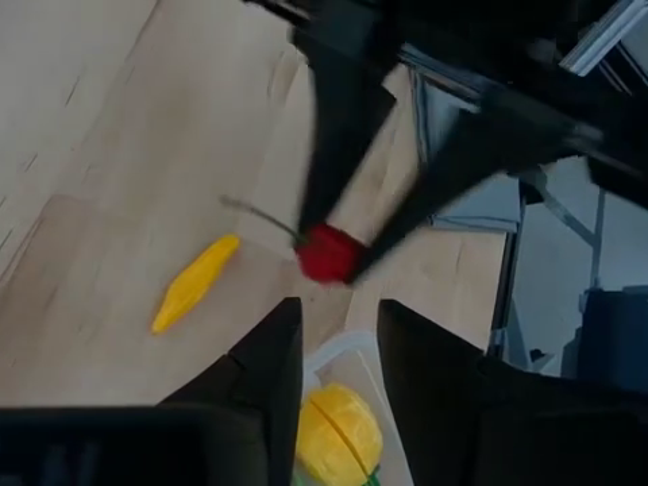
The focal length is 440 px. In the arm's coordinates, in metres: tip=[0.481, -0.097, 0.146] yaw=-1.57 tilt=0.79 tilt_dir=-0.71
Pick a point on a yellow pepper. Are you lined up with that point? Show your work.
Yellow pepper: pixel (191, 285)
Spot straight below the gripper: (167, 335)
Offset right in the picture ≈ 0.007 m
Offset up in the picture ≈ 0.025 m
Picture right, in the arm's axes = (cos(yaw), sin(yaw)) = (cos(-1.57), sin(-1.57)) = (0.001, -1.000)
Picture up, in the arm's axes = (-sin(yaw), cos(yaw)) = (1.000, 0.001)
Move = offset right × picture right + offset up × picture up = 0.007 × (0.001, -1.000) + 0.025 × (1.000, 0.001) = (0.025, -0.007) m
New position = tip + move = (0.481, -0.097) + (0.025, -0.007) = (0.506, -0.104) m
Length of the move = √(0.025² + (-0.007)²) = 0.026 m
Lined up (within 0.02 m)? 0.026 ≥ 0.02, so no
